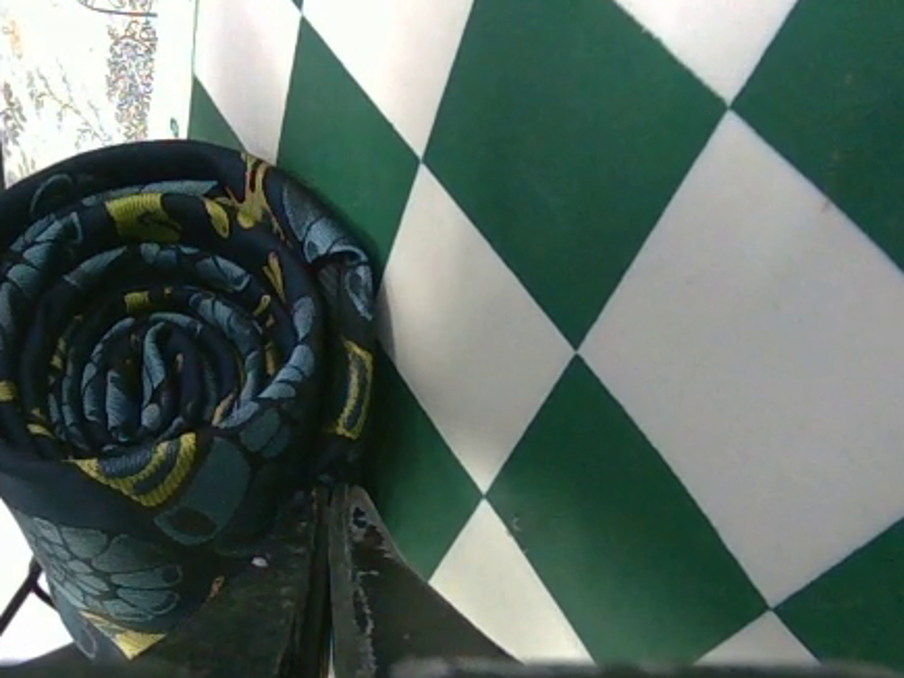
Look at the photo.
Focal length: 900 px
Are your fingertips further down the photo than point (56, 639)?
No.

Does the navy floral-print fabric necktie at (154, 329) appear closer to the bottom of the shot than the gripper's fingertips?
No.

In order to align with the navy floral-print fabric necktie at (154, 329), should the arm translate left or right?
Left.

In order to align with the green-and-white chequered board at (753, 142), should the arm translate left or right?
Right.

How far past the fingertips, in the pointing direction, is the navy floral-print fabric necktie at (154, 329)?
36 mm.

